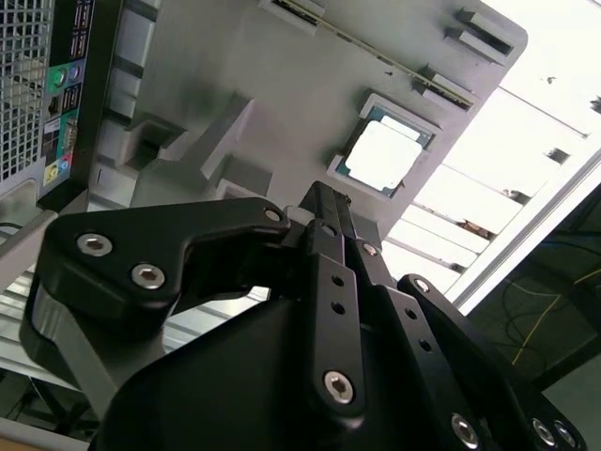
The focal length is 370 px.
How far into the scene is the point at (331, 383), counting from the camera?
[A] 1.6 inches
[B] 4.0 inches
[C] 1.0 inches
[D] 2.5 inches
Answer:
[D] 2.5 inches
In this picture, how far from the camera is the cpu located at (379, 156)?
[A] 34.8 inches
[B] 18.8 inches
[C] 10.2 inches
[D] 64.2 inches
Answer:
[C] 10.2 inches
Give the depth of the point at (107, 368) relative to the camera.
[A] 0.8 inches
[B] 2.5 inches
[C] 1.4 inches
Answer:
[B] 2.5 inches
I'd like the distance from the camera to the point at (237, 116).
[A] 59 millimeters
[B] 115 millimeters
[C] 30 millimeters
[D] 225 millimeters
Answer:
[D] 225 millimeters
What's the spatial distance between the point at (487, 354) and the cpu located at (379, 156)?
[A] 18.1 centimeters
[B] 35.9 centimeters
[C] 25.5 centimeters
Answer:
[A] 18.1 centimeters
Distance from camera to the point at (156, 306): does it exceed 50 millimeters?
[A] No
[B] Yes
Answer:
[B] Yes
